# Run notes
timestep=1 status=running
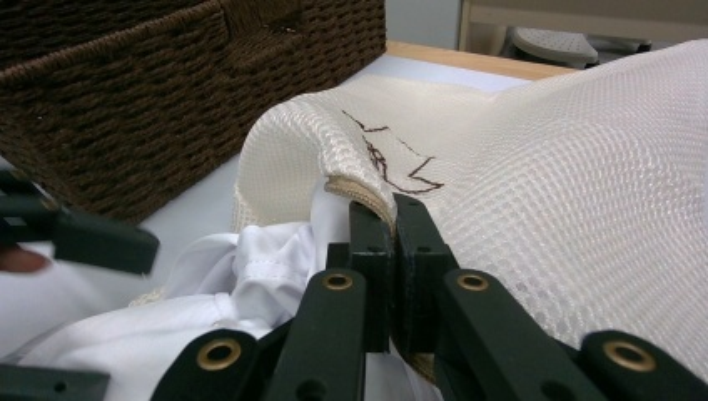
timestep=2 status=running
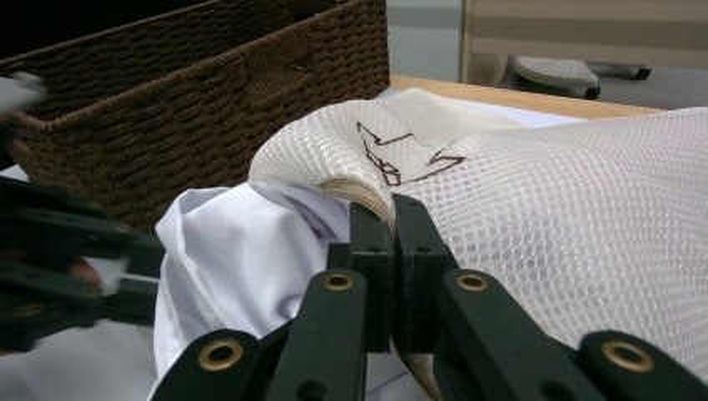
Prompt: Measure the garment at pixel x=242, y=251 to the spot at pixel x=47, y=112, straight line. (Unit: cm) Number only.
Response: 44.9

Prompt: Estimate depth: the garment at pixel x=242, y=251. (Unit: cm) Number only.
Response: 11.4

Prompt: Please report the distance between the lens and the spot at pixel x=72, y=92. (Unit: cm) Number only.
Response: 42.7

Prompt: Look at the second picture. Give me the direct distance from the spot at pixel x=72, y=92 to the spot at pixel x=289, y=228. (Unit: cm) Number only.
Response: 46.1

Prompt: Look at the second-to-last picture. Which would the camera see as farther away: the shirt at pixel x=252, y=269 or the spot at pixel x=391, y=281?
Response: shirt at pixel x=252, y=269

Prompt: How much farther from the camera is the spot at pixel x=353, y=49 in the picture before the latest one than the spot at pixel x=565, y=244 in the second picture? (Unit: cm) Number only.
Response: 25.3

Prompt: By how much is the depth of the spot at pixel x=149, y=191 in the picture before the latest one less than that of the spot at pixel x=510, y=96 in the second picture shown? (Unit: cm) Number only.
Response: 17.8

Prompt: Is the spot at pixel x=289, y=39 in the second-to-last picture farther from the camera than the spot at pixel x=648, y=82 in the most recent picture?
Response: no

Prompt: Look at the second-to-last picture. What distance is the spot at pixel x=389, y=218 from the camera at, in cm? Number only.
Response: 9.6

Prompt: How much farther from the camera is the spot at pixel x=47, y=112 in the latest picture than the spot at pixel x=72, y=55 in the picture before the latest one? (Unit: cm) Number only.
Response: 20.6

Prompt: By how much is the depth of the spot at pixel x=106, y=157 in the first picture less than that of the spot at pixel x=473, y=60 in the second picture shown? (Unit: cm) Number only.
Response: 121.5

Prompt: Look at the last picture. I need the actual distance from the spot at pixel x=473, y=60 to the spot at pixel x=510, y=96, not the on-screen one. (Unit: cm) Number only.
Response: 113.2

